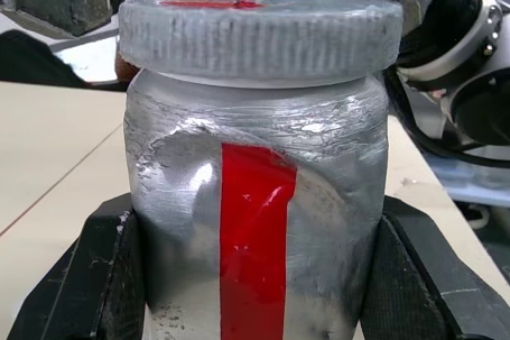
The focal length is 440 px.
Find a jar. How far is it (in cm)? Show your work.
Position in the image: (250, 267)
Edge pixels: (137, 212), (380, 212)
Apparent size = 380 − 137 = 243 px
True size ≈ 4.3 cm
Depth = focal length × true size / apparent size = 440 × 4.3 / 243 = 7.8 cm
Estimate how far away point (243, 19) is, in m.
0.060
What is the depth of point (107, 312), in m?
0.063
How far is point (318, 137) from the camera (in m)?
0.066
